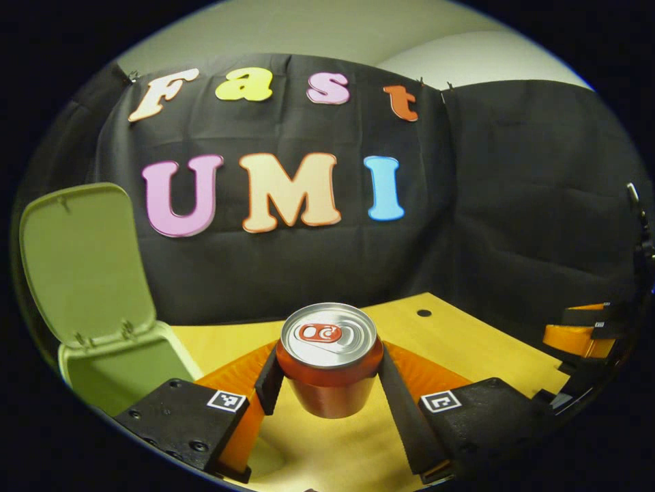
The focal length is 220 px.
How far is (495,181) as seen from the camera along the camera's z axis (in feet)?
2.191

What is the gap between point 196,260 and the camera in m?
0.601

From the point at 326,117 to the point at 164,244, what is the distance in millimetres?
767

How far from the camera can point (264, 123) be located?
24.18 inches

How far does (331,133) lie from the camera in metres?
0.706

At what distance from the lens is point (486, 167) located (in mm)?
676

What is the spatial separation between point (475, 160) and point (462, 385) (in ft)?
3.204

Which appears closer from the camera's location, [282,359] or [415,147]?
[282,359]

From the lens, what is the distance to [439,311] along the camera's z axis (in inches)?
27.59

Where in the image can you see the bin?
(117,369)

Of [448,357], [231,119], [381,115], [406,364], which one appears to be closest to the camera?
[406,364]

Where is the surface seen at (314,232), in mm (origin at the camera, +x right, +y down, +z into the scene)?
(-43, -52, 734)

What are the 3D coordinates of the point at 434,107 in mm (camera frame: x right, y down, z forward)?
(497, -744, 720)

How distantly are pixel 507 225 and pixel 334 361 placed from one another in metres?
0.939

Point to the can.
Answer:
[329, 359]

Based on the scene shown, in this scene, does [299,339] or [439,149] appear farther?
[439,149]

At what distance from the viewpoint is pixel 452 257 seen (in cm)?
87.8

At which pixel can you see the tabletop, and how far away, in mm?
(478, 349), 456 mm

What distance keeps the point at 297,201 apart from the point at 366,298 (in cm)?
49.9

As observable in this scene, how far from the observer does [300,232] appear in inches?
28.22
